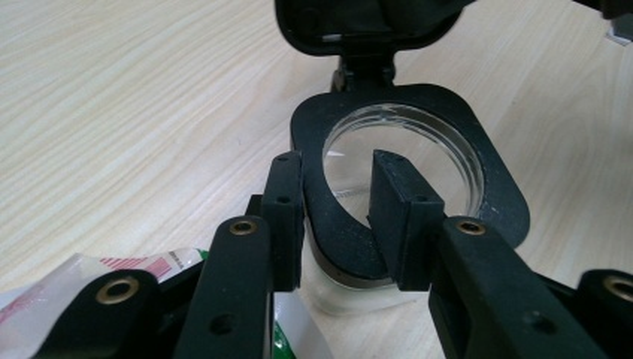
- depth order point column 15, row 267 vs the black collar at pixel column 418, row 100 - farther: Point column 15, row 267.
